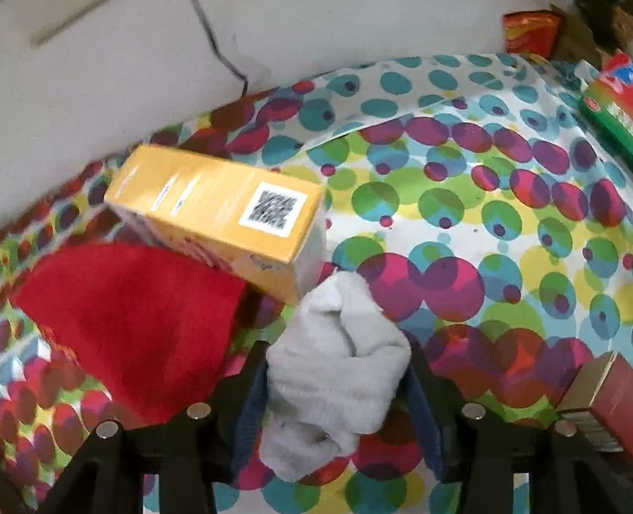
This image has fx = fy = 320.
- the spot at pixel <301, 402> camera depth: 92 millimetres
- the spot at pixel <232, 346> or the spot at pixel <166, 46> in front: the spot at pixel <232, 346>
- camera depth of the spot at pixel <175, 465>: 55 millimetres
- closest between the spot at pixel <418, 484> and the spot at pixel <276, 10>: the spot at pixel <418, 484>
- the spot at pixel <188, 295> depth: 122 millimetres
